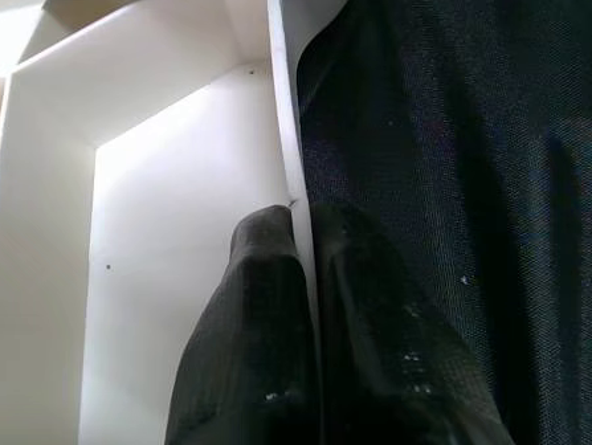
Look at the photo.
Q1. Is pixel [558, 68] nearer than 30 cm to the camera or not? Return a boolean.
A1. True

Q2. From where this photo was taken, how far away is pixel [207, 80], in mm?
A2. Roughly 160 mm.

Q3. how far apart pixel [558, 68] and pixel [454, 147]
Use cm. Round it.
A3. That's roughly 4 cm.

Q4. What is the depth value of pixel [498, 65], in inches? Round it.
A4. Its depth is about 6 in.

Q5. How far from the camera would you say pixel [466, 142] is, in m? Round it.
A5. Roughly 0.14 m.

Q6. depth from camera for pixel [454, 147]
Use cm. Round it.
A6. Maybe 14 cm.

